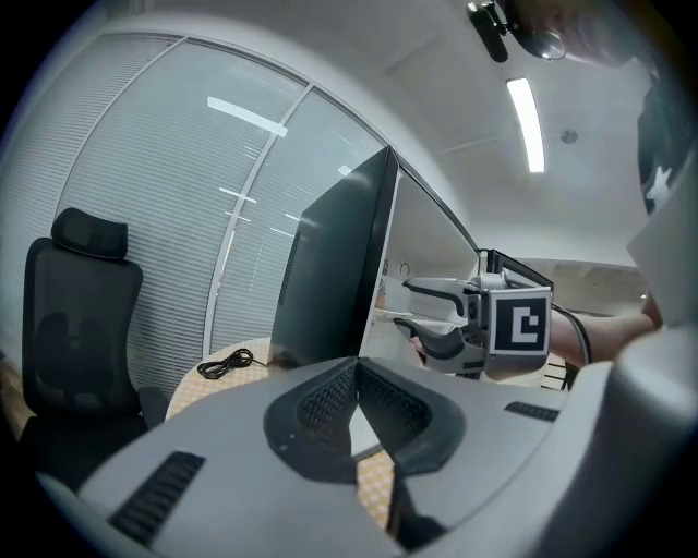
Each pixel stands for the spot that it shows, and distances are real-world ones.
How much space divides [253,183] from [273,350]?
79.7 centimetres

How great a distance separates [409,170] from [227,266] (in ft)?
2.704

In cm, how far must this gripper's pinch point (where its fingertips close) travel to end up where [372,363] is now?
1.4

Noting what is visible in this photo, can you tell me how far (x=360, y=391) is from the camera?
98 millimetres

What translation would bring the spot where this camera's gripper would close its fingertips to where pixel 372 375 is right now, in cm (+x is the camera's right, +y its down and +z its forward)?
(0.5, 0.4, -2.0)

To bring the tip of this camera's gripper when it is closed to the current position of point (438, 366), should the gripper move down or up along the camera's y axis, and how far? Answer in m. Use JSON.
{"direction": "down", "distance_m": 0.044}

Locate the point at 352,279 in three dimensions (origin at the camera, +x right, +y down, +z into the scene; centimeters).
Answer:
(0.2, 0.0, 16.8)

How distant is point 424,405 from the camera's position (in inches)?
2.18

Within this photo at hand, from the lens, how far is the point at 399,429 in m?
0.066

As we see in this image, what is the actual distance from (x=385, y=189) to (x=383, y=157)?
5.0 centimetres

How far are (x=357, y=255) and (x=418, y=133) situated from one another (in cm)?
237.2

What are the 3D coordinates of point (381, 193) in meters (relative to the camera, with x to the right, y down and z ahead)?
(0.033, -0.095, 0.169)

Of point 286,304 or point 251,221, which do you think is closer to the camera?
point 286,304

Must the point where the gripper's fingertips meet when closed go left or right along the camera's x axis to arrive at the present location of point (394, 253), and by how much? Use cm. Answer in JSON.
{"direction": "right", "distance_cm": 12.0}

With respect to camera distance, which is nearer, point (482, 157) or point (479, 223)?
point (482, 157)

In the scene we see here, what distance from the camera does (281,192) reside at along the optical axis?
0.790 meters

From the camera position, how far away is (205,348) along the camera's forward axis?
612 millimetres

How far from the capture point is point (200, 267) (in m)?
0.596

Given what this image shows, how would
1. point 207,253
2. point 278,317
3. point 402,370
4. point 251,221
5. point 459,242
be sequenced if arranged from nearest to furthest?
point 402,370
point 459,242
point 278,317
point 207,253
point 251,221

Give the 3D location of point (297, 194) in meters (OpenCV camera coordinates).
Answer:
(-0.302, -0.476, 0.841)

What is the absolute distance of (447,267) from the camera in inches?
17.90

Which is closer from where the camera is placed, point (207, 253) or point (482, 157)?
point (207, 253)

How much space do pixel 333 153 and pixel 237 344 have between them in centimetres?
120.7

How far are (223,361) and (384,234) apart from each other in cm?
50.9

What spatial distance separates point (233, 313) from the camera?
0.704 meters

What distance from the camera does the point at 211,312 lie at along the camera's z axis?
24.95 inches

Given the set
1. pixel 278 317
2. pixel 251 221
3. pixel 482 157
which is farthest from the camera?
pixel 482 157
